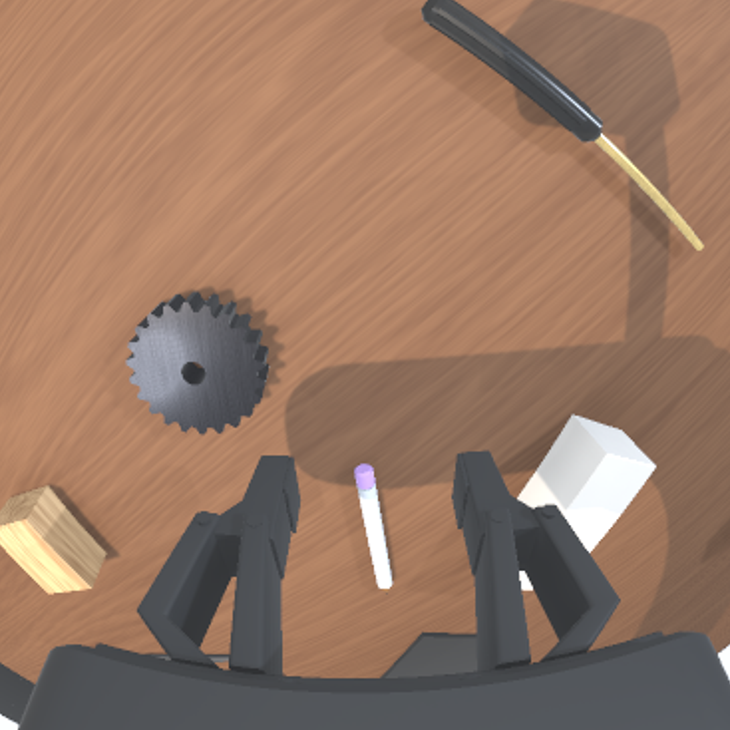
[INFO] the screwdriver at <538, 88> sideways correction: 0.056 m to the right
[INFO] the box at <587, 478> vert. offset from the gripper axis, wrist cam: 0.022 m down
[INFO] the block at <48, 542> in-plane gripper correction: 0.158 m to the left; 0.055 m down
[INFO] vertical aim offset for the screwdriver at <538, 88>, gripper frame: 0.127 m up
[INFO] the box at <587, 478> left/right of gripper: right
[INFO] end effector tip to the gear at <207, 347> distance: 0.073 m
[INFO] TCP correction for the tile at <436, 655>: 0.044 m to the right; 0.214 m down
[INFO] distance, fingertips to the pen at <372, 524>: 0.063 m
